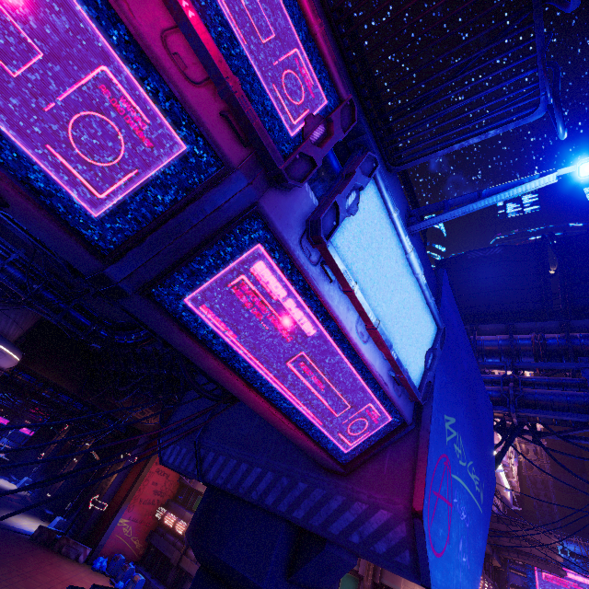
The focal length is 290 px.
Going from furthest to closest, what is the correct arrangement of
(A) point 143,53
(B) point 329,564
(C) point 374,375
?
(B) point 329,564 → (C) point 374,375 → (A) point 143,53

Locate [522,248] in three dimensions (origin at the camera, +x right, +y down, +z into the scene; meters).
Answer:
(9.31, -1.86, 12.03)

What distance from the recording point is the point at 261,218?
284 centimetres

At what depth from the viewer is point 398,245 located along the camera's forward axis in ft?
14.3

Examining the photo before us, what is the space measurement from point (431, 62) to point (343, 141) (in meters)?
1.54

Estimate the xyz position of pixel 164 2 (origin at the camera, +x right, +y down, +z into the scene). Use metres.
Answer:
(-0.89, -1.99, 2.00)

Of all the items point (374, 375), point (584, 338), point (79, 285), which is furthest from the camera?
point (79, 285)

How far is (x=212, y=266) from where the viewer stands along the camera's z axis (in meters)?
3.00

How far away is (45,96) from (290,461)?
6498 millimetres

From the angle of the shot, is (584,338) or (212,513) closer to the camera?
(212,513)

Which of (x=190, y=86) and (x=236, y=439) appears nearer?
(x=190, y=86)

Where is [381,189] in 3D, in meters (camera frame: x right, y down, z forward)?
(1.15, -1.40, 3.90)

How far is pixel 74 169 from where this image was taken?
2.33 m

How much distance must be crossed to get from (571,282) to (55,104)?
16.8 metres

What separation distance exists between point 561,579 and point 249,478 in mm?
40126

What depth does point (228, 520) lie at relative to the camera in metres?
6.85

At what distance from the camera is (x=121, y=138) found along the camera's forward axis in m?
2.34

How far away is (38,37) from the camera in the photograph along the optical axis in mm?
1976

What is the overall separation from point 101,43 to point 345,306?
3.31m

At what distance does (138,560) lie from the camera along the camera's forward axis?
82.3 ft

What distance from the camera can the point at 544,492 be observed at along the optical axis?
1592 inches

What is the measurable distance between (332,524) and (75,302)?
1249 centimetres

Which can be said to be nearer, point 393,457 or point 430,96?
point 430,96
